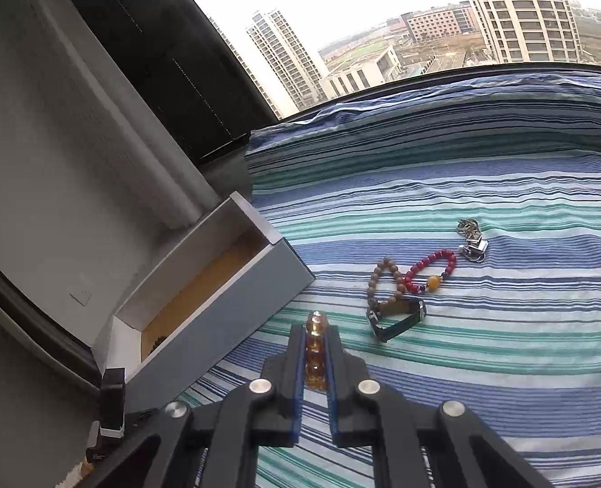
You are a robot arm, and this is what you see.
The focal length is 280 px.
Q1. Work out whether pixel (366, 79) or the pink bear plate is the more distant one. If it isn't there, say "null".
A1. null

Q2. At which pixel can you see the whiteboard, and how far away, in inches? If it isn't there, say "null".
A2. null

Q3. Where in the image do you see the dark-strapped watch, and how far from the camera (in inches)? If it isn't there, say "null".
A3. (400, 319), 12.1 in

